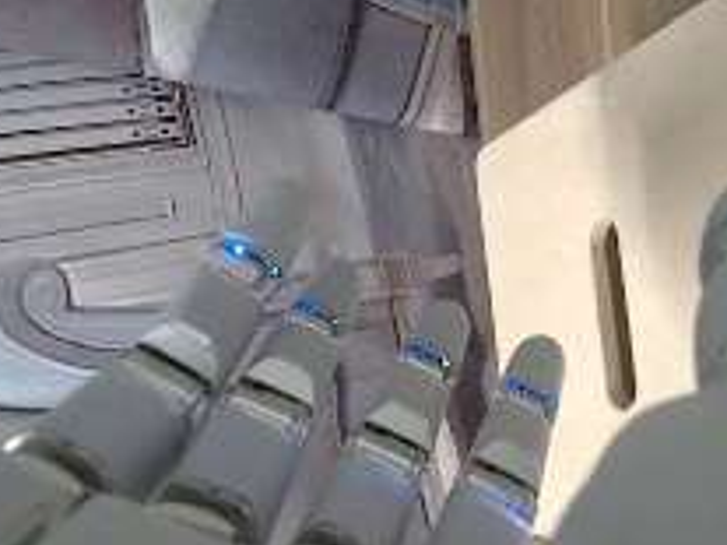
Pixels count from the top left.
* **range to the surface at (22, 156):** 20.7 in
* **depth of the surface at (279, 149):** 22.5 in
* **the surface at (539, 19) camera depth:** 20.1 in
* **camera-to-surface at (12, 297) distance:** 20.1 in
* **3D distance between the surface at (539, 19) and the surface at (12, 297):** 14.4 in
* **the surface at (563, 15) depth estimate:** 18.8 in
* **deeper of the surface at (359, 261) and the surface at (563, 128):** the surface at (359, 261)
